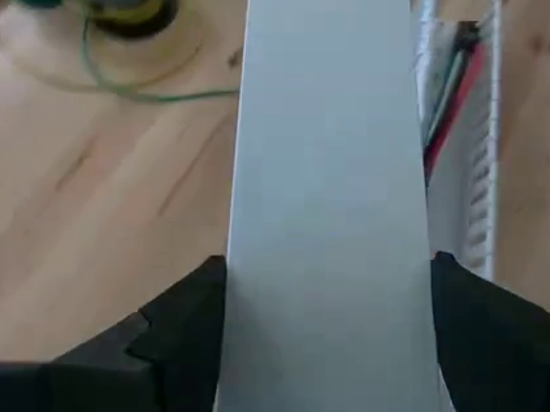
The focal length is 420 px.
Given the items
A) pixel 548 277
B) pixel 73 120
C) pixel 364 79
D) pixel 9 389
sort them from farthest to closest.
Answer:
pixel 73 120
pixel 548 277
pixel 364 79
pixel 9 389

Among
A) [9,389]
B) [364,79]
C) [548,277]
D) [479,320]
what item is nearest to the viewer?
[9,389]

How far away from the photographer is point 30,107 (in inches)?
11.65

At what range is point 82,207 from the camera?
0.271 m

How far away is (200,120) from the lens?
29.6 centimetres

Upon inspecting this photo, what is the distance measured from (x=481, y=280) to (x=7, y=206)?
281 millimetres

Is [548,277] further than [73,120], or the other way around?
[73,120]

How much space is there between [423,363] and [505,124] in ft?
0.869

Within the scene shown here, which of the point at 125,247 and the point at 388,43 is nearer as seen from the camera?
the point at 388,43

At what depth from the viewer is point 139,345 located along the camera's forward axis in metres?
0.064

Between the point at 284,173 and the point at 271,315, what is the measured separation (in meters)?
0.036

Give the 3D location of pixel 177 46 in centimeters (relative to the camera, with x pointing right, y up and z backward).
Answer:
(-7.3, 12.0, -31.8)

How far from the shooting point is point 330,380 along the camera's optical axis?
0.094 metres

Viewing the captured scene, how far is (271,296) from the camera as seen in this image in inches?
3.91

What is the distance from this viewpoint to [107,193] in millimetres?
275

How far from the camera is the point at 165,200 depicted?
27.4cm

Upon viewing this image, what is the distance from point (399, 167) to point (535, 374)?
2.29 inches

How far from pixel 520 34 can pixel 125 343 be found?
38.2 cm

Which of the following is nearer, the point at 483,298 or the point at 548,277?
the point at 483,298

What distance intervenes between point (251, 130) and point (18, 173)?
23.1 cm

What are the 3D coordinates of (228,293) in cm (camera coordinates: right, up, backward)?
(-1.1, -2.0, -9.9)

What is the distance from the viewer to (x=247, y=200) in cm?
10.7

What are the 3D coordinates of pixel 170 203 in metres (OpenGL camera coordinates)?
(-0.067, 0.002, -0.273)
